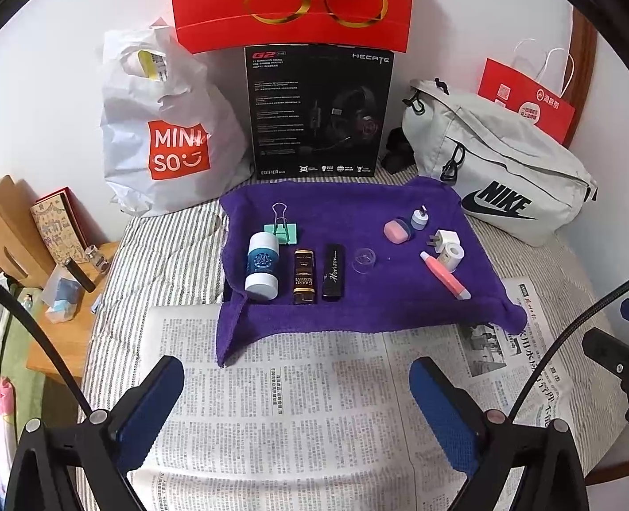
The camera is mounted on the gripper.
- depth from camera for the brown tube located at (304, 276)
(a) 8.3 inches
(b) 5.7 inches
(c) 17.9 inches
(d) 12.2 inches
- d
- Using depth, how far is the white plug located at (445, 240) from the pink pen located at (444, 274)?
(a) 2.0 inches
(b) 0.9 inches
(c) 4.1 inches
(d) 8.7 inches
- a
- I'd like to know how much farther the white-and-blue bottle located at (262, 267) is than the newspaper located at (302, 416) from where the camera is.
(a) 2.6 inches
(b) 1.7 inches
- a
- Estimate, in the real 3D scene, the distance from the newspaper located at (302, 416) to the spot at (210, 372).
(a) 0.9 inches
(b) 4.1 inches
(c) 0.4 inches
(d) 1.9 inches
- b
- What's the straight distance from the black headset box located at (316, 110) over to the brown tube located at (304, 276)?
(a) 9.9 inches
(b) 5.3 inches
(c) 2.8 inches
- a
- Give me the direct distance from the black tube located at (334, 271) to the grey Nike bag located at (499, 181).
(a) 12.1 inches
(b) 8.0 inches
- a
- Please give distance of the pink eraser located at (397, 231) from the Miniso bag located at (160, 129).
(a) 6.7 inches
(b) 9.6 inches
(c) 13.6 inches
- c
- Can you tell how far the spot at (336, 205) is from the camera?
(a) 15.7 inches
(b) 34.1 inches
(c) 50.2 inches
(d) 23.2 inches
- a
